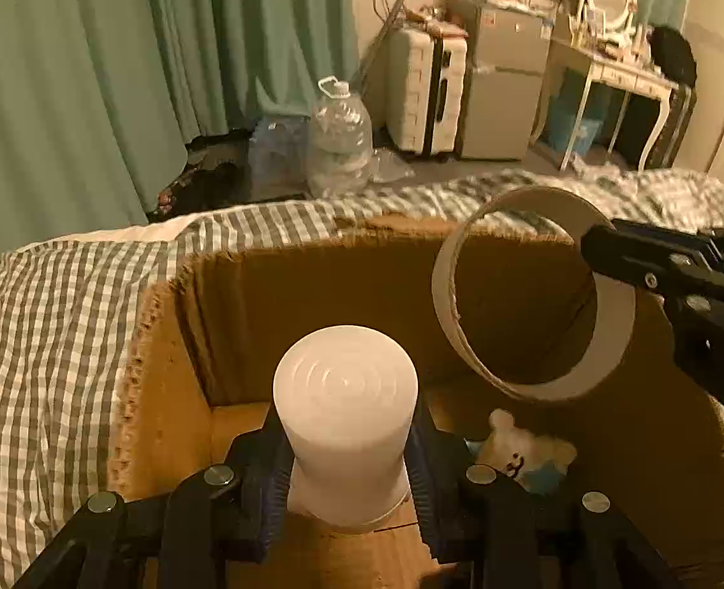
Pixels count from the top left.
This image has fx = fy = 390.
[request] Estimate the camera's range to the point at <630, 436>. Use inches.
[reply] ~7.7 inches
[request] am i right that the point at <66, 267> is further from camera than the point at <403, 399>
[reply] Yes
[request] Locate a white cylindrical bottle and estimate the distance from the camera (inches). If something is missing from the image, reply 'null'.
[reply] <346, 414>, 3.8 inches
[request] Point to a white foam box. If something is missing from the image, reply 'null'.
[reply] null
